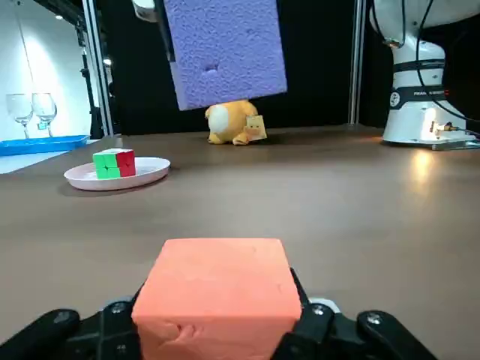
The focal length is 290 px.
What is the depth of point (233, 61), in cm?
27.7
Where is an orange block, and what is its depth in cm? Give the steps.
Position in the image: (217, 299)
Endpoints: (138, 299), (298, 299)
Span in the image = 298 − 138 = 160 px
Real span ≈ 5.9 cm
Depth = focal length × real span ÷ span in the image = 290 × 5.9 ÷ 160 = 10.7 cm
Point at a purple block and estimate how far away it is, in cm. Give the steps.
Position in the image: (227, 43)
Endpoints: (176, 54), (280, 40)
Span in the image = √((280 − 176)² + (54 − 40)²) = 105 px
Real span ≈ 10.1 cm
Depth = focal length × real span ÷ span in the image = 290 × 10.1 ÷ 105 = 27.9 cm
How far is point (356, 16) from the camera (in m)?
1.272
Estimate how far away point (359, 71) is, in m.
1.339
